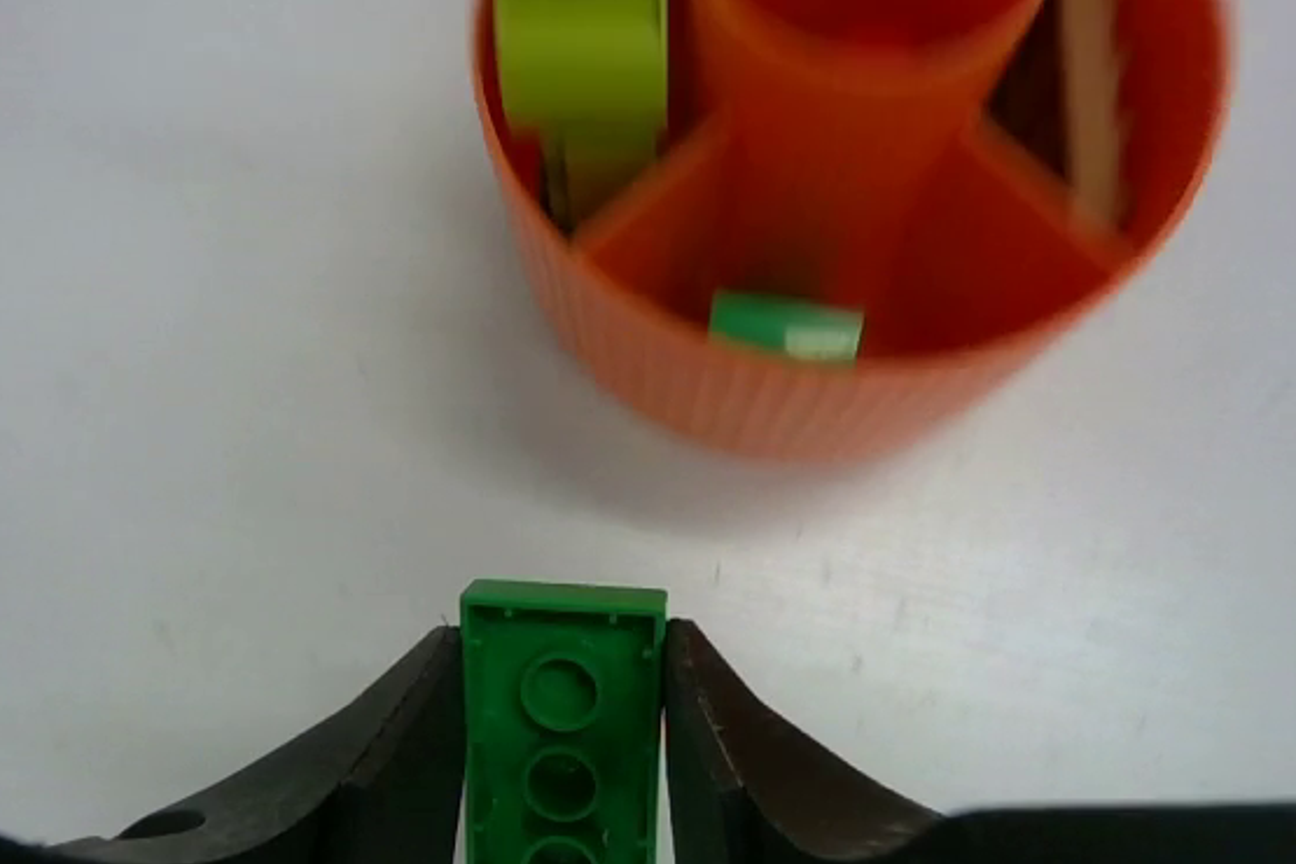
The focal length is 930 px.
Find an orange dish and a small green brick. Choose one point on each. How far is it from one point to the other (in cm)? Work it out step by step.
Orange dish: at (853, 402), depth ≈ 16.9 cm
Small green brick: at (783, 325), depth ≈ 20.4 cm
Gap in the image plane ≈ 2.3 cm
Depth gap = 20.4 − 16.9 = 3.5 cm
Total distance = √(gap in the image plane² + depth gap²) = √(2.3² + 3.5²) = 4.2 cm
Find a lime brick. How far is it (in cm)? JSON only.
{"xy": [584, 52], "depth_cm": 15.8}
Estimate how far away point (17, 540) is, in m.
0.254
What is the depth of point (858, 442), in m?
0.205
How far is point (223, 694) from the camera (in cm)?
24.4
